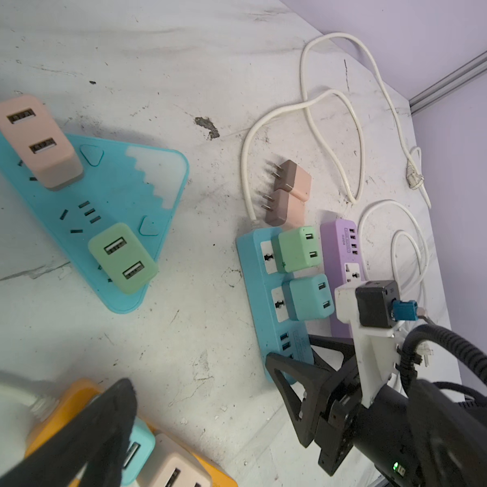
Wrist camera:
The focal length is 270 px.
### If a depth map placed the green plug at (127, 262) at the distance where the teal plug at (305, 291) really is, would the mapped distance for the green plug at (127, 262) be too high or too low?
Too high.

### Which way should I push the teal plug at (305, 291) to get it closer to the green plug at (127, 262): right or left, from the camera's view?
Left.

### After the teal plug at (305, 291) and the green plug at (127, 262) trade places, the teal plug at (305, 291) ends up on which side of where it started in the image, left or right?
Left.

